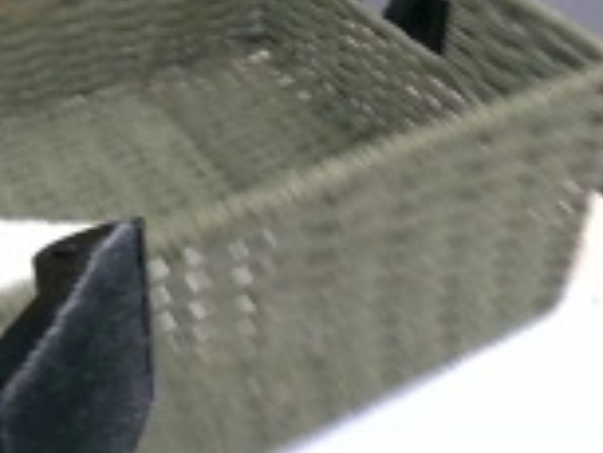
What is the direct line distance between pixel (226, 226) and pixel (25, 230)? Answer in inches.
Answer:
around 6.6 inches
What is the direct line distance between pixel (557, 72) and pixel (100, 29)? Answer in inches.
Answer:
around 10.0 inches
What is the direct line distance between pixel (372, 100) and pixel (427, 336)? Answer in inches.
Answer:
around 6.2 inches
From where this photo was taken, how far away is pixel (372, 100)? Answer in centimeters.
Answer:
around 43.1 centimeters
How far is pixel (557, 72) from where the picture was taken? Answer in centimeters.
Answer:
around 30.7 centimeters
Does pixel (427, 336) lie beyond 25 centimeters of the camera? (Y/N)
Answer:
Y
